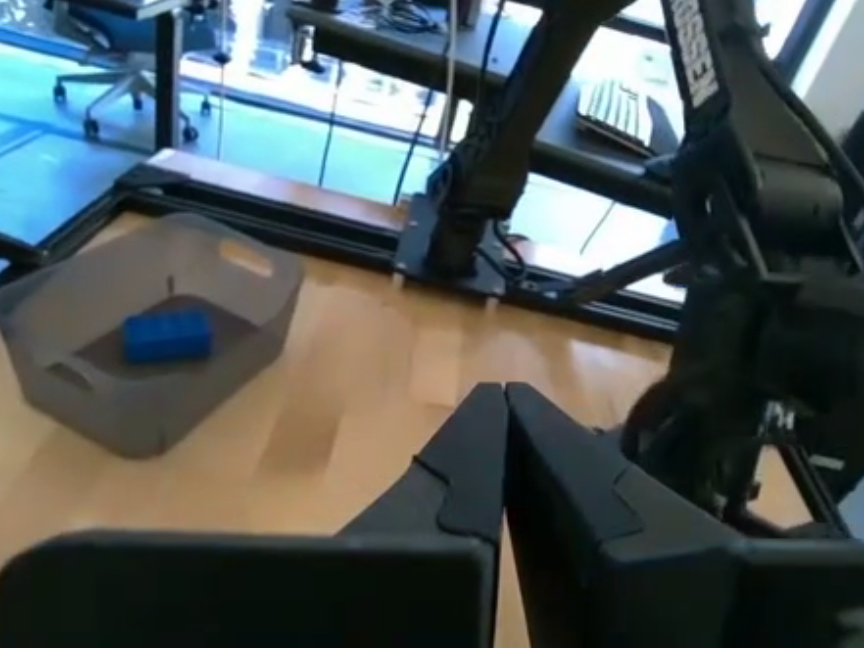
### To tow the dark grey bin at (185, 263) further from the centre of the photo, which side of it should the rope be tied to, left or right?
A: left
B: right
A: left

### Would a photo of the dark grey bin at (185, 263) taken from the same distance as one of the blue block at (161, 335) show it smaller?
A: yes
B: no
B: no

